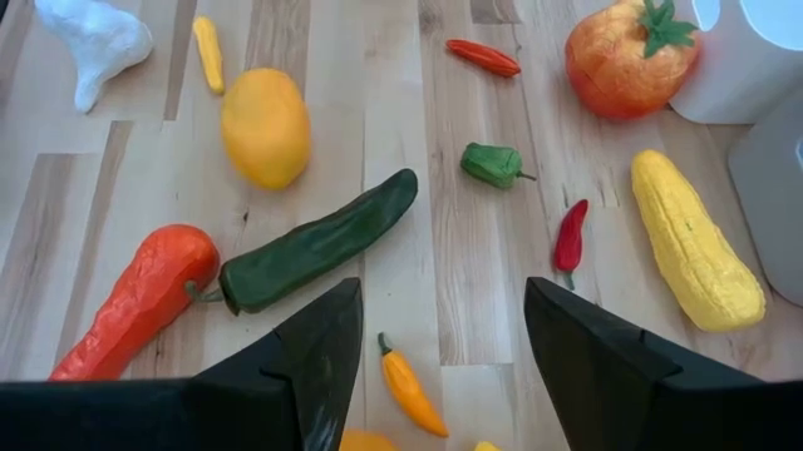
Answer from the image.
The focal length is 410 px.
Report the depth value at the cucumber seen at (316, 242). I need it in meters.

0.229

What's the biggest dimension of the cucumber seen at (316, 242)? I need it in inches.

4.8

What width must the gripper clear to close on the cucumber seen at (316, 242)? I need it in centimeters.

2.9

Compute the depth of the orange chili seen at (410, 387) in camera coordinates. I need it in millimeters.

222

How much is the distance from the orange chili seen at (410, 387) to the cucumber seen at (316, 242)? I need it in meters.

0.095

